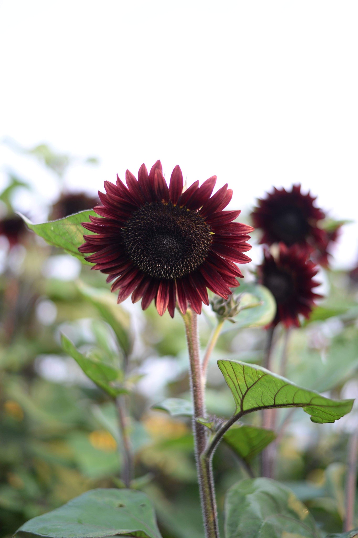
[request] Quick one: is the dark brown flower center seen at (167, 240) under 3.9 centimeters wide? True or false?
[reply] False.
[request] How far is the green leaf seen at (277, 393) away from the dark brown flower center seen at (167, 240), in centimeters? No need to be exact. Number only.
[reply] 17
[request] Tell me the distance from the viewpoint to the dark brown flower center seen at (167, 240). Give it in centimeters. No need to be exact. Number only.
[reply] 48
